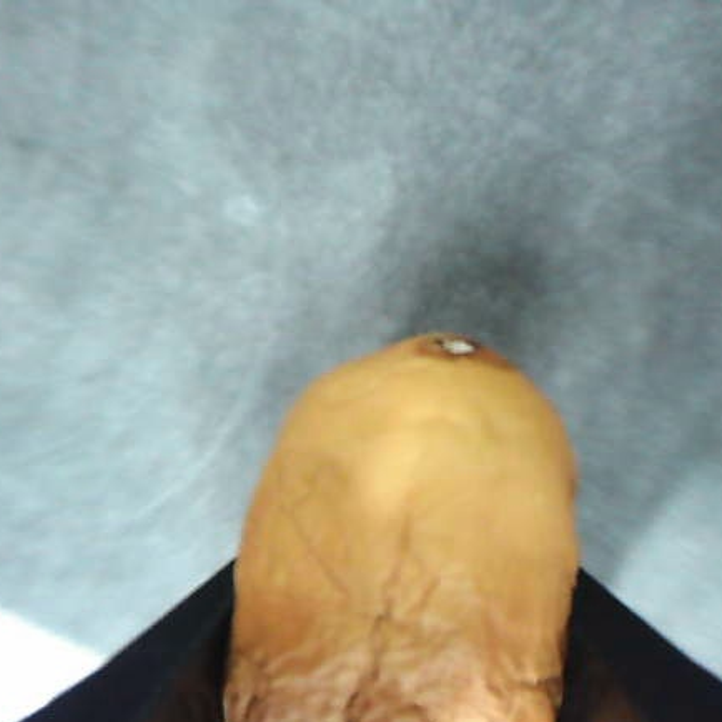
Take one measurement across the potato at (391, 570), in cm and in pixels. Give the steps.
Physical span ≈ 4.2 cm
Edges: (239, 557), (572, 587)
Apparent span = √((572 − 239)² + (587 − 557)²) = 334 px
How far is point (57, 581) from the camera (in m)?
0.178
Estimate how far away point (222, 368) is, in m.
0.152
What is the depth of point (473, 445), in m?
0.088
